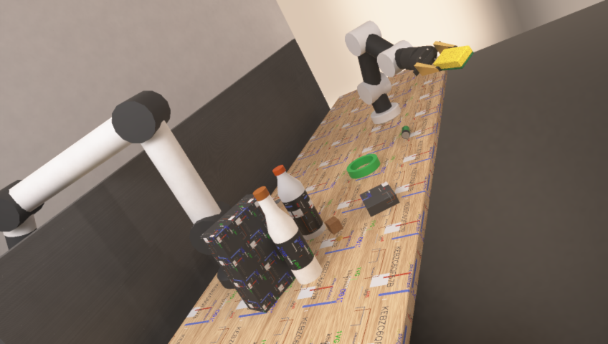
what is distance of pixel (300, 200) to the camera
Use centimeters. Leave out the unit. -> 108.9
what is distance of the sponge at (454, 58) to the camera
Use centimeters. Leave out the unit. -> 116.1
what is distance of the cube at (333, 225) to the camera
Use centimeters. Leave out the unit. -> 108.5
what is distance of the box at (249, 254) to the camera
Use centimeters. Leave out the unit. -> 92.1
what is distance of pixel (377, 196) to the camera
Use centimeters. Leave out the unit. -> 109.6
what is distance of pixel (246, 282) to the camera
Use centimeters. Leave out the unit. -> 91.0
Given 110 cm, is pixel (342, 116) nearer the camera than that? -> No.
